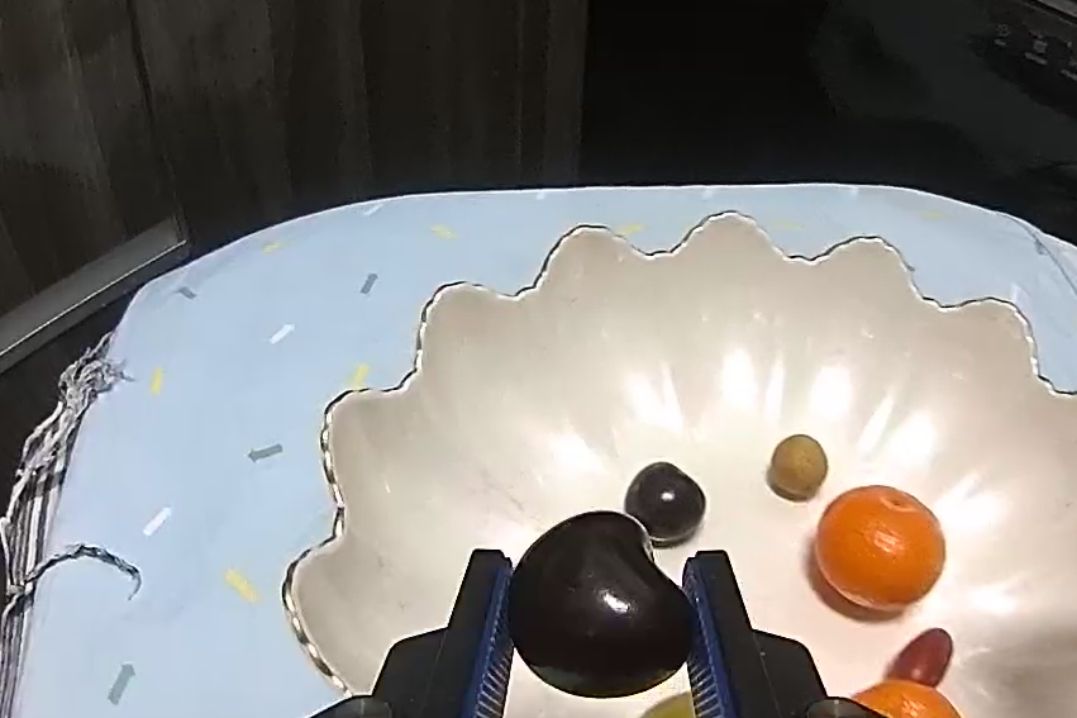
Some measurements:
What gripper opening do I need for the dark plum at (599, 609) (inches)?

1

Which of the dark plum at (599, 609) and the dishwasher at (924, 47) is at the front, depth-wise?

dark plum

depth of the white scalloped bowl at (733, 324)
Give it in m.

0.31

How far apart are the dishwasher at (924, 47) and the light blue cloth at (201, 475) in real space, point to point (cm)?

52

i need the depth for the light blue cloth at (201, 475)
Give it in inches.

11

